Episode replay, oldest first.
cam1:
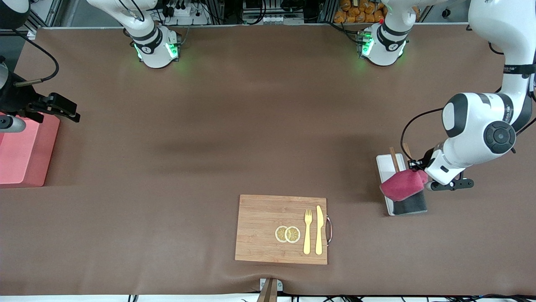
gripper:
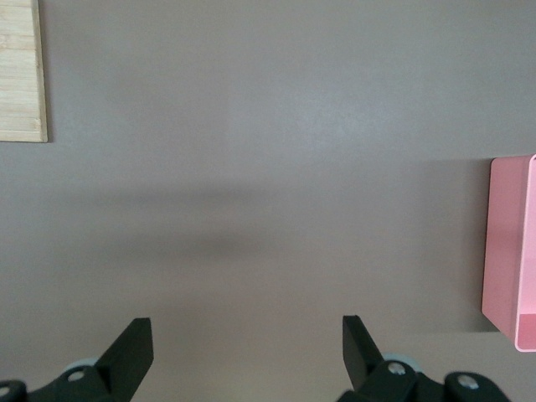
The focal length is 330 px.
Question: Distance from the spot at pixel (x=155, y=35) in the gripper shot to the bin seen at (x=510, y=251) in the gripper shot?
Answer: 70.1 cm

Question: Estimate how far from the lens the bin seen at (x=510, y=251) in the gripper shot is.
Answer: 53.3 cm

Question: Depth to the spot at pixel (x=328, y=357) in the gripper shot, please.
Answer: 64.5 cm

